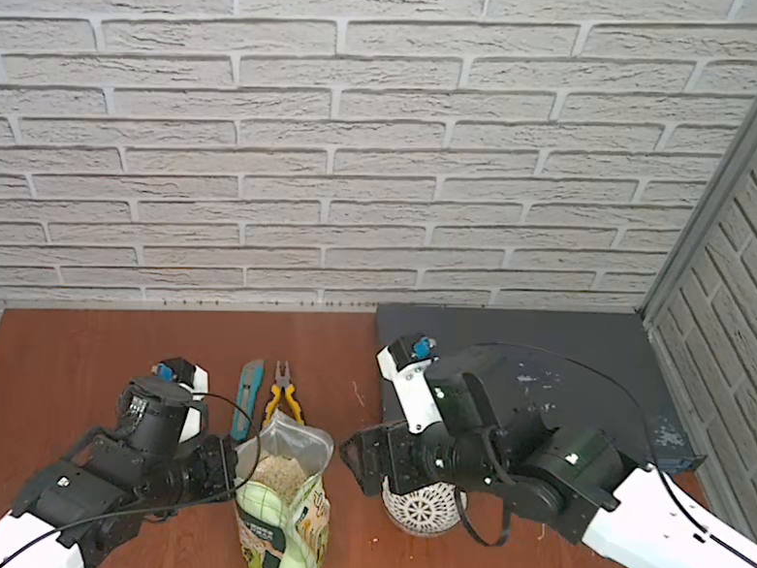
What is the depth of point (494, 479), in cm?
55.2
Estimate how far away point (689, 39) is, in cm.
90.6
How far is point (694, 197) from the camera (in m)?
1.090
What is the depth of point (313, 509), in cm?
83.0
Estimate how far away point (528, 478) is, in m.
0.530
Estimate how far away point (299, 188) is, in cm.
108.9
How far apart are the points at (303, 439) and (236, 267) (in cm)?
46.6
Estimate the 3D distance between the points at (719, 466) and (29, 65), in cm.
116.3
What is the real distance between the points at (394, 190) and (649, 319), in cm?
53.8
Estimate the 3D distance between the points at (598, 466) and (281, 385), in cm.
64.4
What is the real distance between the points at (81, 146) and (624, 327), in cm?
97.2
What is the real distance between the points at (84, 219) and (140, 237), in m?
0.091
